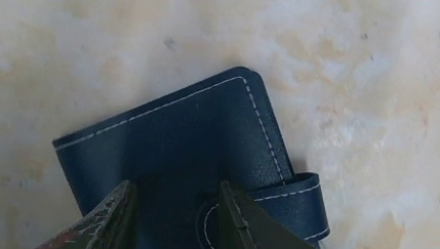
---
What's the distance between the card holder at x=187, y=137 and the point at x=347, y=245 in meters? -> 0.075 metres
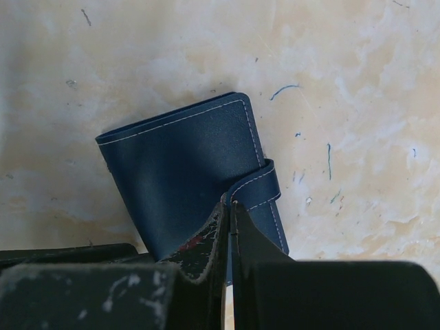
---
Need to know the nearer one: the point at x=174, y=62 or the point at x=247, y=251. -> The point at x=247, y=251
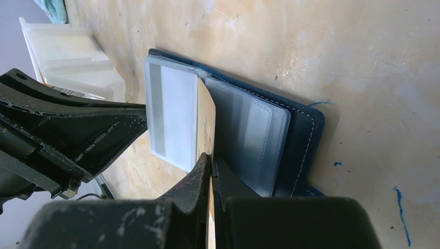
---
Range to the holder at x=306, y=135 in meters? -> 0.106 metres
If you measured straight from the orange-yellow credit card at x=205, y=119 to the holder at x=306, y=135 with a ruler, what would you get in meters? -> 0.073 metres
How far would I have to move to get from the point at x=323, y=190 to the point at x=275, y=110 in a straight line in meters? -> 0.046 metres
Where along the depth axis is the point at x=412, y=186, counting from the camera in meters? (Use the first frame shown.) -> 0.168 metres
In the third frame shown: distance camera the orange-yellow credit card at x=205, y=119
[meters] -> 0.157 metres
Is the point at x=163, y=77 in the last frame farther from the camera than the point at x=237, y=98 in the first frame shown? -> Yes
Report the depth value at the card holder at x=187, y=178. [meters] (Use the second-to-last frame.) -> 0.161 metres
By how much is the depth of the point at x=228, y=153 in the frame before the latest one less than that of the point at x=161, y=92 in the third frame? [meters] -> 0.025 metres
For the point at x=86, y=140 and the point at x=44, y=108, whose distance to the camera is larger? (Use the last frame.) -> The point at x=86, y=140
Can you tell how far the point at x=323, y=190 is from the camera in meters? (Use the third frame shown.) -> 0.109 metres
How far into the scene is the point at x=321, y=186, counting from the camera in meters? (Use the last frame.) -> 0.110 metres
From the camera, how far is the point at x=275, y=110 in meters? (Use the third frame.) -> 0.113 metres
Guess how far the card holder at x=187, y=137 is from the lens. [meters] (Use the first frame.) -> 0.152 metres
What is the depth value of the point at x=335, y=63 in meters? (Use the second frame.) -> 0.168 metres
